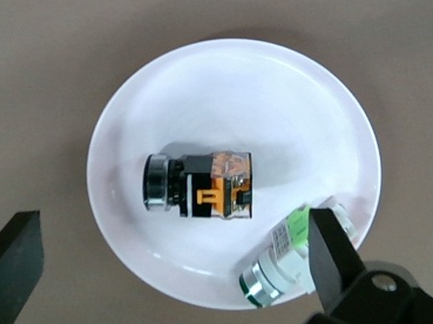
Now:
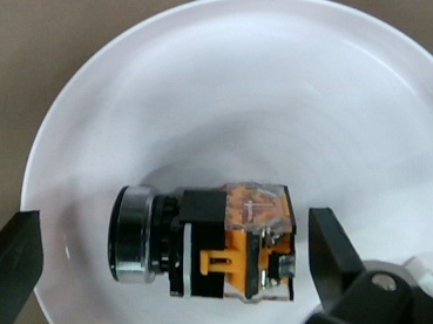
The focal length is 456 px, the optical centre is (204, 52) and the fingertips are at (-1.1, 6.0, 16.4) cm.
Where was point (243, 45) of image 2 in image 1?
[222, 67]
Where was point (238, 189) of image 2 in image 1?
[220, 155]
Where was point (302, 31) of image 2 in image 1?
[258, 59]
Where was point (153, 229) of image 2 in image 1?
[169, 179]
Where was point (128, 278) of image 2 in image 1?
[155, 208]
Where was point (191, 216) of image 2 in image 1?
[191, 170]
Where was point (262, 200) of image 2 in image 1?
[234, 161]
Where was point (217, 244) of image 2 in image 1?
[207, 186]
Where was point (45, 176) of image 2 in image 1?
[100, 150]
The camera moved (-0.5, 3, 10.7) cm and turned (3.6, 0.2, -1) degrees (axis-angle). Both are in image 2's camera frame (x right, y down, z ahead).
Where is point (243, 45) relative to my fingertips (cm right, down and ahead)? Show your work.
Match in image 1: (222, 67)
Lens distortion: small
Without the rotation = (222, 67) rotated by (-3.6, -0.2, 1) degrees = (220, 96)
Shift in y = 96 - 45 = 51 px
Pixels from centre = 96 - 52 = 44 px
Depth = (focal length * move down - pixels from centre * move ahead) / shift = (456 * 3 - 44 * 10.7) / 51 = (1368 - 470.8) / 51 = 897.2 / 51 = 17.6 cm
Right of the camera = (x - centre x) * depth / focal length = (243 - 204) * 17.6 / 456 = 1.5 cm
Down from the camera = (y - centre y) * depth / focal length = (45 - 52) * 17.6 / 456 = -0.3 cm
Offset = (right, down, depth) - fingertips = (1.5, -0.3, 17.6) - (-1.1, 6.0, 16.4) = (2.6, -6.3, 1.2) cm
If I closed now, would that point be between the fingertips? no
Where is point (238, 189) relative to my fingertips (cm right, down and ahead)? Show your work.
Match in image 1: (220, 155)
Lens distortion: small
Without the rotation = (220, 155) rotated by (-3.6, -0.2, 1) degrees = (217, 186)
Shift in x = 217 - 238 = -21 px
Pixels from centre = 217 - 204 = 13 px
Depth = (focal length * move right - pixels from centre * move ahead) / shift = (456 * (-0.5) - 13 * 10.7) / (-21) = (-228 - 139.1) / (-21) = -367.1 / (-21) = 17.5 cm
Right of the camera = (x - centre x) * depth / focal length = (238 - 204) * 17.5 / 456 = 1.3 cm
Down from the camera = (y - centre y) * depth / focal length = (189 - 52) * 17.5 / 456 = 5.3 cm
Offset = (right, down, depth) - fingertips = (1.3, 5.3, 17.5) - (-1.1, 6.0, 16.4) = (2.4, -0.7, 1.1) cm
If I closed now, would that point be between the fingertips? maybe
